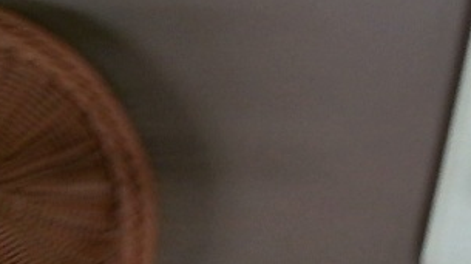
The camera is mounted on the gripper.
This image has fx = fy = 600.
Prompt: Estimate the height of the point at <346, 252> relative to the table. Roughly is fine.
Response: 0.00 m

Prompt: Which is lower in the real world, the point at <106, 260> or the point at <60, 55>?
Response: the point at <106, 260>

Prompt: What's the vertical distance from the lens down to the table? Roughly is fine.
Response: 0.41 m

